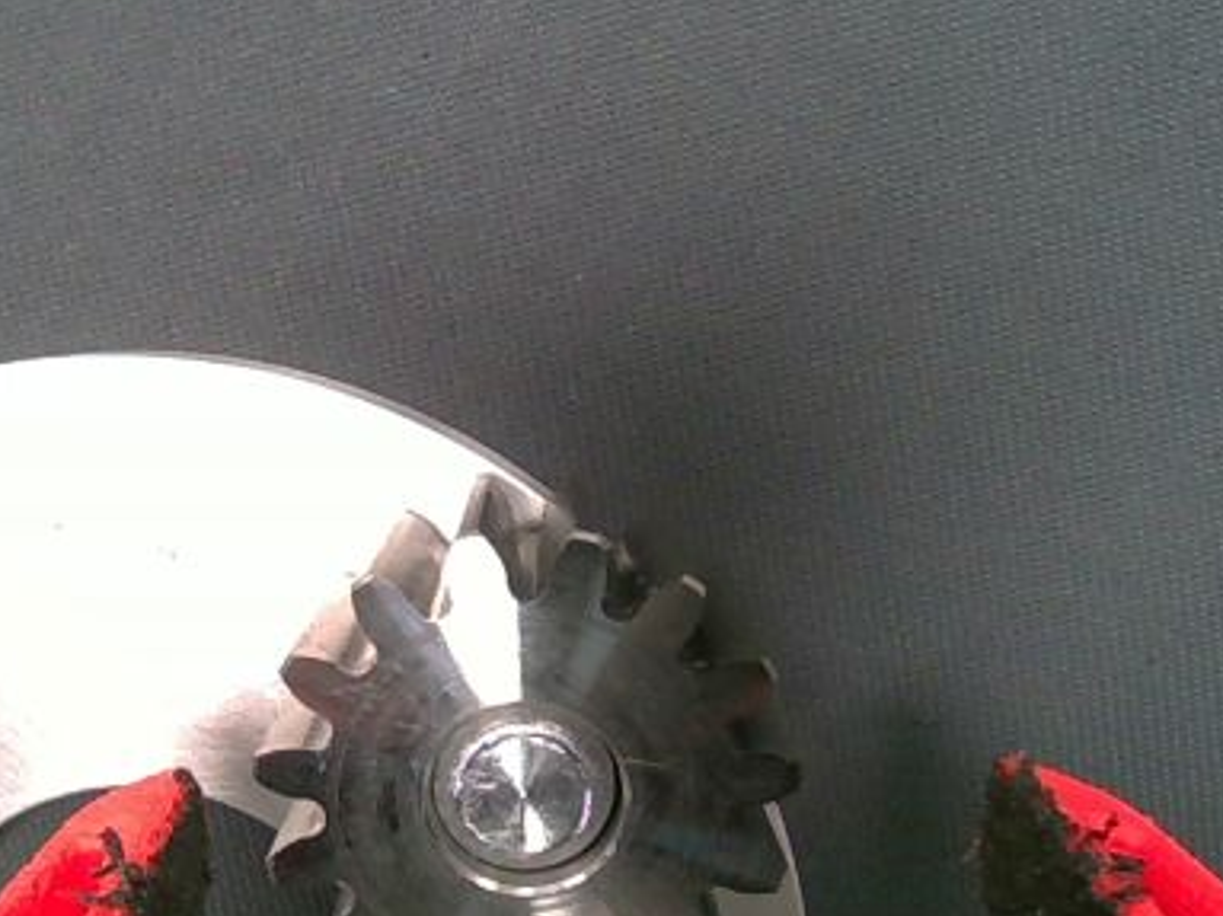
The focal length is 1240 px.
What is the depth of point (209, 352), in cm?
12.4
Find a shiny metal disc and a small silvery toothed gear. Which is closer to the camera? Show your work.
Shiny metal disc: pixel (14, 588), depth ~ 11.9 cm
Small silvery toothed gear: pixel (512, 751), depth ~ 9.2 cm
Depths: 9.2 < 11.9
Closer: small silvery toothed gear
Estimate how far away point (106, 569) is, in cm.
11.9
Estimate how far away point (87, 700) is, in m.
0.122
